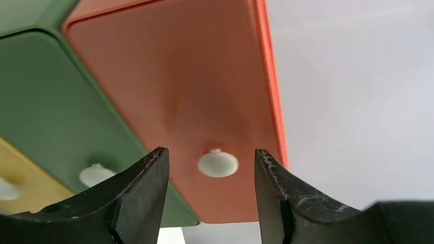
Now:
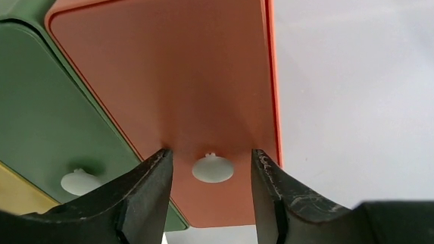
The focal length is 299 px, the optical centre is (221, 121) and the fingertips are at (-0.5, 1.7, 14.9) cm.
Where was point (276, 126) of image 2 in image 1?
[275, 124]
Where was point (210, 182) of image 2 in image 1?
[216, 176]
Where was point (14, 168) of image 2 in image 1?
[40, 163]
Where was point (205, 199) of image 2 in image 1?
[214, 191]
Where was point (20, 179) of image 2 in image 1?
[44, 173]
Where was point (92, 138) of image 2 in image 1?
[106, 134]
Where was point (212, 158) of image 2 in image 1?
[217, 153]
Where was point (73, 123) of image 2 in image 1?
[89, 121]
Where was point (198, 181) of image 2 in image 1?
[204, 176]
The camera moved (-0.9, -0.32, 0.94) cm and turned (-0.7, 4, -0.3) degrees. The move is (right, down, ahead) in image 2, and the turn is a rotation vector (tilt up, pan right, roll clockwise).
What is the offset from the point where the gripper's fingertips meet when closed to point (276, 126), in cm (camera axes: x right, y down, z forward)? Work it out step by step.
In image 1: (275, 124)
Lens distortion: small
Without the rotation = (275, 124) rotated by (0.7, -4, 0.3) degrees = (254, 121)
Shift in x = 254 - 276 = -22 px
Pixels from centre = 254 - 221 = 33 px
Depth = (focal length · move right - pixels from centre · move ahead) / shift = (299 · (-0.9) - 33 · 0.94) / (-22) = (-269.1 - 31.02) / (-22) = -300.12 / (-22) = 13.6 cm
Right of the camera = (x - centre x) · depth / focal length = (276 - 221) · 13.6 / 299 = 2.5 cm
Down from the camera = (y - centre y) · depth / focal length = (126 - 121) · 13.6 / 299 = 0.2 cm
Offset = (right, down, depth) - fingertips = (2.5, 0.2, 13.6) - (-0.5, 1.7, 14.9) = (3.0, -1.5, -1.3) cm
Would closing now pinch that exact spot? no
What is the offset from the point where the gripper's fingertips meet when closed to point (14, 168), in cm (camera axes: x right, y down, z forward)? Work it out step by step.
In image 1: (40, 163)
Lens distortion: small
Without the rotation = (40, 163) rotated by (0.7, -4, 0.3) degrees = (10, 160)
Shift in y = 160 - 168 = -8 px, too small to triangulate
Estimated depth ≈ 15.6 cm
Right of the camera ≈ -11.0 cm
Down from the camera ≈ 2.5 cm
Offset = (right, down, depth) - fingertips = (-11.0, 2.5, 15.6) - (-0.5, 1.7, 14.9) = (-10.5, 0.8, 0.7) cm
Would closing now pinch that exact spot? no
